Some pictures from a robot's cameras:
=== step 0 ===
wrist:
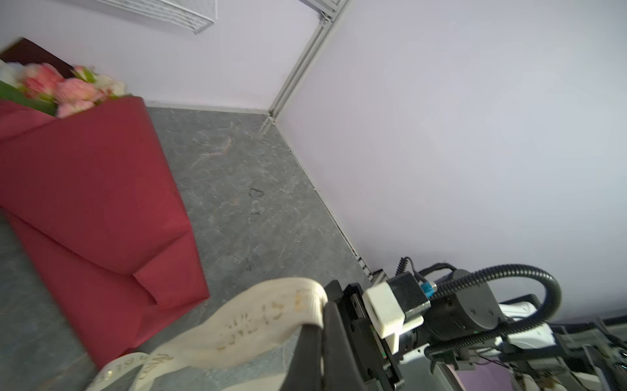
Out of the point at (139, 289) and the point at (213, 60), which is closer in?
point at (139, 289)
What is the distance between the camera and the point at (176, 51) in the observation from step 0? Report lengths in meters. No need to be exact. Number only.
0.53
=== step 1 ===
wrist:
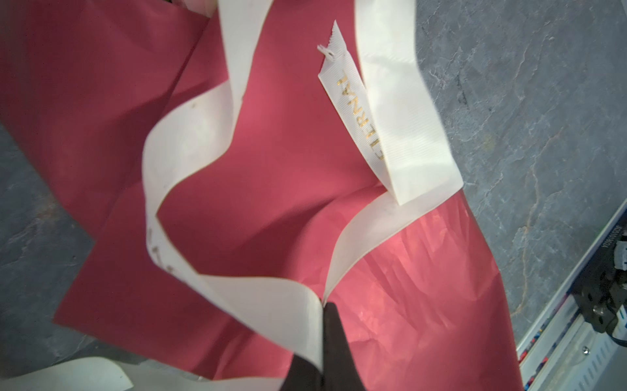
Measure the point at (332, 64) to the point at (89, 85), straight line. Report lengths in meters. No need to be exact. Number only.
0.12
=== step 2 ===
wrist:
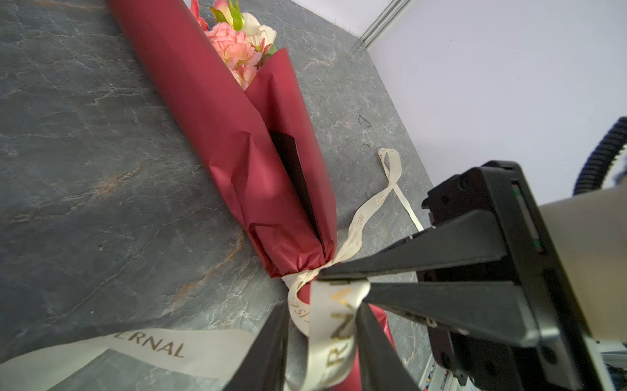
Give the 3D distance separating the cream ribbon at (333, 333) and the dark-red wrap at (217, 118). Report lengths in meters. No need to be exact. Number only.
0.16
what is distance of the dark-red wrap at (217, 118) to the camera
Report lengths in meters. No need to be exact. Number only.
0.17
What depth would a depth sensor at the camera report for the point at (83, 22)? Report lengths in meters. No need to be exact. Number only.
0.21
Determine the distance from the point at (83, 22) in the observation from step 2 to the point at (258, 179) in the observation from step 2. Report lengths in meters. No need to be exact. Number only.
0.22
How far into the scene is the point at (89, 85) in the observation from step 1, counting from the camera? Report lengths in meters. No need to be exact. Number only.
0.11
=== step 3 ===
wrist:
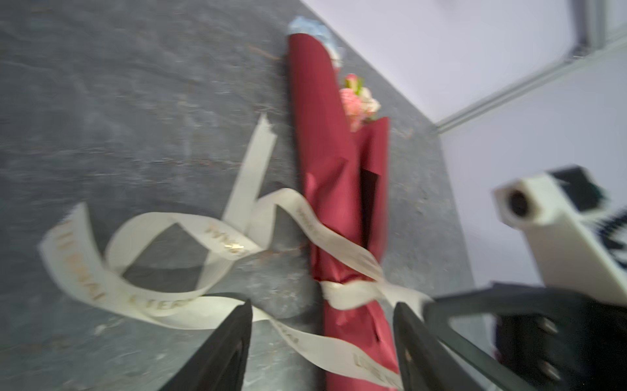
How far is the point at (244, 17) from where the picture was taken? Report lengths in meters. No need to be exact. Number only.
0.32
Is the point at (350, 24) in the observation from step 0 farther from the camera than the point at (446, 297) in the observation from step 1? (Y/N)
Y.
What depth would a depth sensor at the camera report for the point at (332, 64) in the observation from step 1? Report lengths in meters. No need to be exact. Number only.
0.13
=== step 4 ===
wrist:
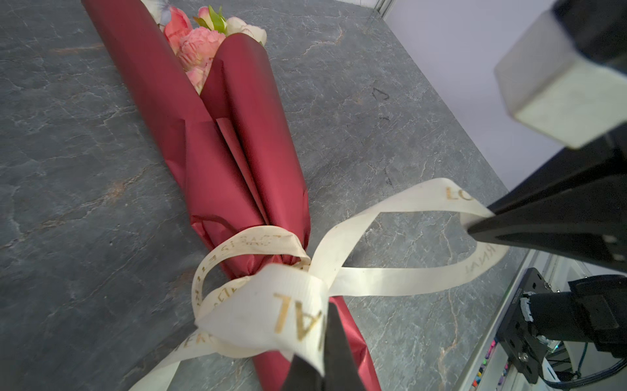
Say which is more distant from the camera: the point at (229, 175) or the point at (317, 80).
point at (317, 80)
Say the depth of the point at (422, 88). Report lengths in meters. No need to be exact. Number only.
0.57
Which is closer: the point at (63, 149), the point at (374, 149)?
point at (63, 149)
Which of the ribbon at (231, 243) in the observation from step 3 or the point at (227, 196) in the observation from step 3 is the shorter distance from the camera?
ribbon at (231, 243) in the observation from step 3
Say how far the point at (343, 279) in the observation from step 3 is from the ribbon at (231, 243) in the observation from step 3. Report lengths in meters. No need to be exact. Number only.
0.13
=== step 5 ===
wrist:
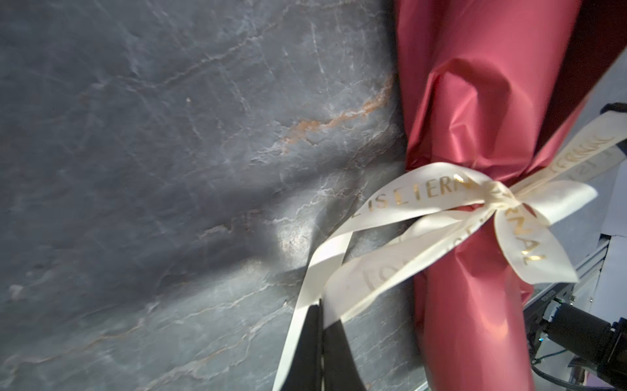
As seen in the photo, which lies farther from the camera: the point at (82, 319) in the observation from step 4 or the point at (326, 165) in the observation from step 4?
point at (326, 165) in the observation from step 4
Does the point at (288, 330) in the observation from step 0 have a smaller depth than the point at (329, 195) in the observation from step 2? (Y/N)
Y.
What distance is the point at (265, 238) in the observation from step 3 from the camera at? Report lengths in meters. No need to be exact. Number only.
0.24
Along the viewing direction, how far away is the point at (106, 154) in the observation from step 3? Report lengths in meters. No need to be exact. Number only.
0.18
